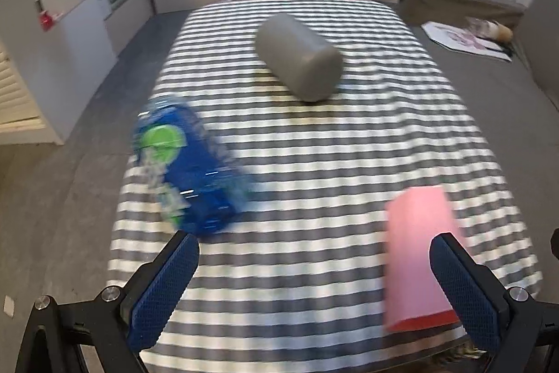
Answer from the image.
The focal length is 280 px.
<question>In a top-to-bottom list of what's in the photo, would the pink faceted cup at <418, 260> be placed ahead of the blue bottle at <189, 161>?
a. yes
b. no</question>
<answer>b</answer>
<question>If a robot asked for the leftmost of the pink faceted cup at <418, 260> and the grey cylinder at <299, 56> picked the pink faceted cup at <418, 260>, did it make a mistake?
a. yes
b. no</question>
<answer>a</answer>
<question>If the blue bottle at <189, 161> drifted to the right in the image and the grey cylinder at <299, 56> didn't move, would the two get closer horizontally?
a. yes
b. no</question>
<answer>a</answer>
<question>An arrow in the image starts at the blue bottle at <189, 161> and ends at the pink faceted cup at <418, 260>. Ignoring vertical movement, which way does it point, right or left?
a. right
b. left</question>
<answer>a</answer>
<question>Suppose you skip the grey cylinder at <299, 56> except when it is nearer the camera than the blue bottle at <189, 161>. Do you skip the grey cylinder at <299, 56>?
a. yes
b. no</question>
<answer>a</answer>
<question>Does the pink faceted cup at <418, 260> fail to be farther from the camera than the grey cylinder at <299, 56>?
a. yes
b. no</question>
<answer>a</answer>
